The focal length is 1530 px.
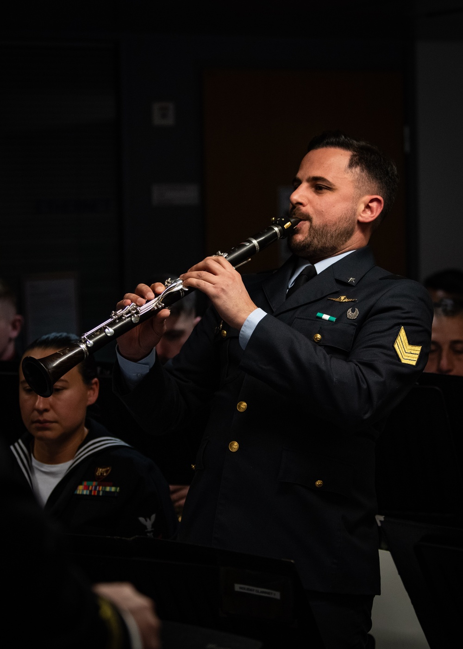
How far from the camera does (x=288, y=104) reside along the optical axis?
9.73m

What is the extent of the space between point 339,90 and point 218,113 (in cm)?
84

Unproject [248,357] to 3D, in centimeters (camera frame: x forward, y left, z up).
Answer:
(325, -4, -7)

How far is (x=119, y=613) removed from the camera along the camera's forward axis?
1855mm

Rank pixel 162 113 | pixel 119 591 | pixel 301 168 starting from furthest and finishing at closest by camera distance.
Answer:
pixel 162 113 > pixel 301 168 > pixel 119 591

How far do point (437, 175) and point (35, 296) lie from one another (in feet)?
9.03

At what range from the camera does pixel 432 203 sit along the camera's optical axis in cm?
1005

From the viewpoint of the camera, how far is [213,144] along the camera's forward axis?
9586 millimetres

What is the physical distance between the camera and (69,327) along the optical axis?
9.45 m

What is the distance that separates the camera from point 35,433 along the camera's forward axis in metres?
4.77

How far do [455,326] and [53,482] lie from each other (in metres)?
1.99

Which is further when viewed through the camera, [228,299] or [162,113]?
[162,113]

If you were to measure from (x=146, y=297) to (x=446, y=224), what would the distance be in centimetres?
657

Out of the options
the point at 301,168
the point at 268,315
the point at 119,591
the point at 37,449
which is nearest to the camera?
the point at 119,591

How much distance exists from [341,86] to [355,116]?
211 mm

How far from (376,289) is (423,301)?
116 mm

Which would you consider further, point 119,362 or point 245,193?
point 245,193

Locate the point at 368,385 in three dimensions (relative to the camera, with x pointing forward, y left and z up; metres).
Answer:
(3.18, -0.28, -0.13)

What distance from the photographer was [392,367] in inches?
128

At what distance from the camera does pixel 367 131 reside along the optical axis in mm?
9859

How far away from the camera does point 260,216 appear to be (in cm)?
970

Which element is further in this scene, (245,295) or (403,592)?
(403,592)

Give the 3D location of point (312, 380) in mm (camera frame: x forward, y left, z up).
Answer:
(3127, -165, -114)
